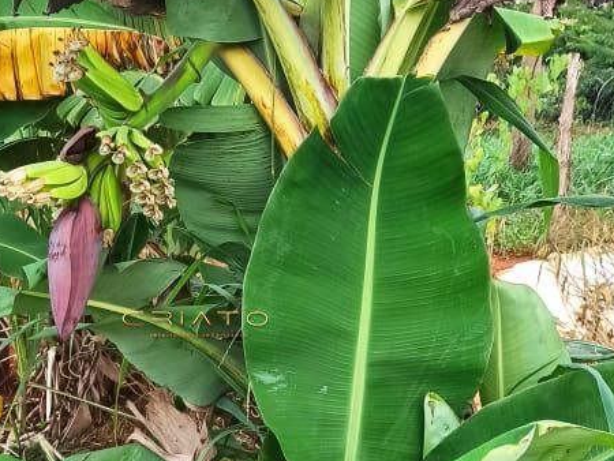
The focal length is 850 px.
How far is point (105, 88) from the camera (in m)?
1.091
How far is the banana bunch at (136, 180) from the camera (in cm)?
106.0
